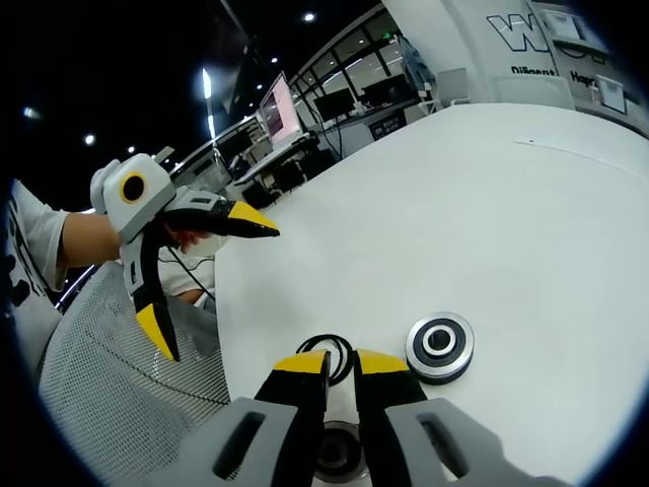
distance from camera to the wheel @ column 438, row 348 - 10.1 cm
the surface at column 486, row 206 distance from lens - 19.1 cm
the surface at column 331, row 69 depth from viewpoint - 303.5 cm
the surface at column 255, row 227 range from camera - 17.0 cm
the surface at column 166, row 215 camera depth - 16.8 cm
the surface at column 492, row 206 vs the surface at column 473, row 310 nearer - the surface at column 473, row 310
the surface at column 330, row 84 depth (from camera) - 331.5 cm
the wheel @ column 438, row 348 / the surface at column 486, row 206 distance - 17.5 cm
